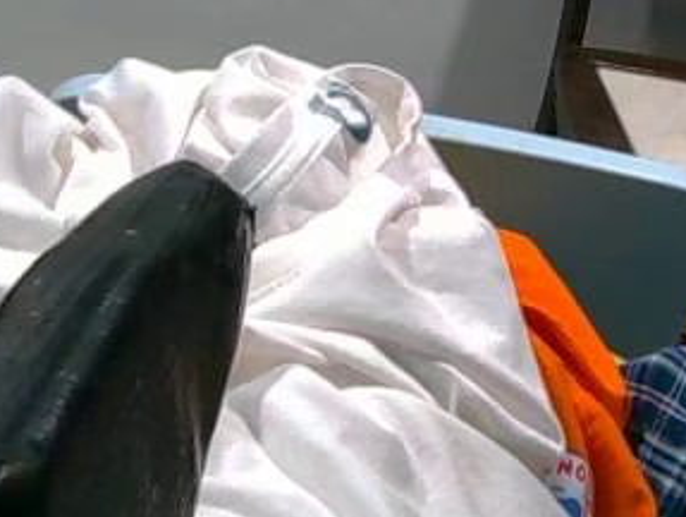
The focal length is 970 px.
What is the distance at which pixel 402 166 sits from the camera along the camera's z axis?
1.140 feet

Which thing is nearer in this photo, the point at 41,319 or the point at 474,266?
the point at 41,319

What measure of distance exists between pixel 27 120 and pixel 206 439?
0.290m

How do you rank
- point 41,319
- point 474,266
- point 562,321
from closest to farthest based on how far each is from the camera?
point 41,319 < point 474,266 < point 562,321

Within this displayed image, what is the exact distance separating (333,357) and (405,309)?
0.030 m

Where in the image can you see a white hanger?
(307, 132)

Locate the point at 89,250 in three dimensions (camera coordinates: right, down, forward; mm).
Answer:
(-20, -1, 81)

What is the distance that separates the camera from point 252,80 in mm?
378

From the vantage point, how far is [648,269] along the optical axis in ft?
1.744

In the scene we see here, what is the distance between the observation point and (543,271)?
0.432 meters

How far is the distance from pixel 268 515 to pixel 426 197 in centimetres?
14.5

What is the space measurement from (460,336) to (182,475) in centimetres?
21.9

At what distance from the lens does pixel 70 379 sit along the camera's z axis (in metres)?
0.068

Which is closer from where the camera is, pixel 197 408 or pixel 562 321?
pixel 197 408

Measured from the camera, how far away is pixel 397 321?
295mm

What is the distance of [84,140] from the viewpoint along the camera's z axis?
0.364 meters

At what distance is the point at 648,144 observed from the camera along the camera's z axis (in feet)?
3.192

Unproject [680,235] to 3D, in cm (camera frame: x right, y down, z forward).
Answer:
(18.7, -1.2, 52.1)
